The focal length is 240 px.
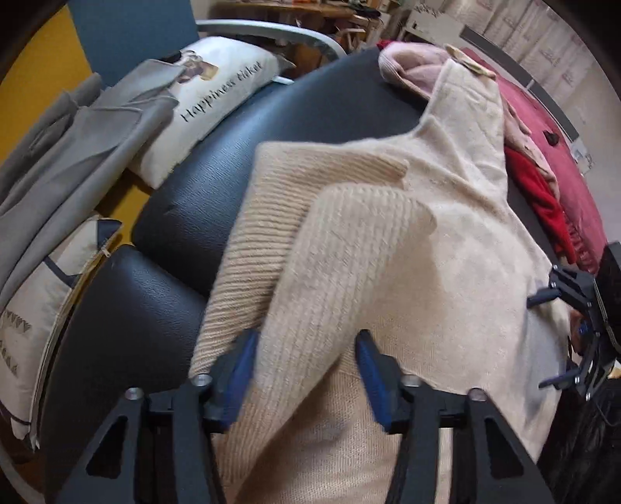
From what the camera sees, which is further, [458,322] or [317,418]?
[458,322]

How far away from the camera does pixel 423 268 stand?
15.7cm

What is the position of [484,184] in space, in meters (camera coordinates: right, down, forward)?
(0.208, -0.099, 0.207)

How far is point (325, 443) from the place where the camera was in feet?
0.378

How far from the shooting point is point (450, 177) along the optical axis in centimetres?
18.7

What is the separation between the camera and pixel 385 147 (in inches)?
7.53

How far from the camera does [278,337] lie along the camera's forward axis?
0.326 feet

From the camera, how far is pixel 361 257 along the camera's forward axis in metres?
0.101

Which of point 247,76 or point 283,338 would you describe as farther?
point 247,76

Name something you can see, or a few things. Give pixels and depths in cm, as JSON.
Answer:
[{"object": "black padded seat", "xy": [186, 217], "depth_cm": 15.3}, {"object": "printed pillow", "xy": [210, 101], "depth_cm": 36.3}]

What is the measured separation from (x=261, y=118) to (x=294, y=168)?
123 millimetres

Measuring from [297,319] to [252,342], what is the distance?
0.076ft

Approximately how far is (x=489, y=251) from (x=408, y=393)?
7.21 inches

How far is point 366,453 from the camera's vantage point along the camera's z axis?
112 millimetres

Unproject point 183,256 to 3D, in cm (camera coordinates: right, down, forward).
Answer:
(-8.2, -0.9, 14.6)

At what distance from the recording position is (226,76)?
1.216 ft

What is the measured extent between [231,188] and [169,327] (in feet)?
0.353

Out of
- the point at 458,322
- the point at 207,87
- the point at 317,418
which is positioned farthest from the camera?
the point at 207,87
